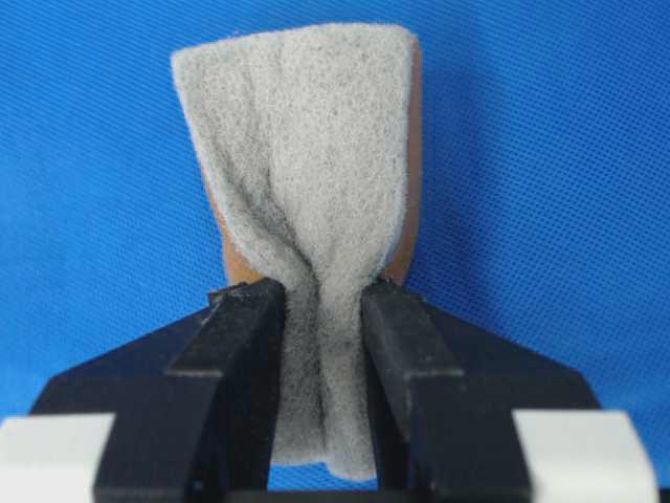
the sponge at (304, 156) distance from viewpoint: 155 mm
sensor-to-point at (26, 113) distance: 191 mm
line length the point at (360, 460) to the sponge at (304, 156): 72 mm
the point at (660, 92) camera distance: 178 mm
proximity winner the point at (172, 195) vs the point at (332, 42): The point at (332, 42)
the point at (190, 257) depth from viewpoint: 183 mm
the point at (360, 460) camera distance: 159 mm
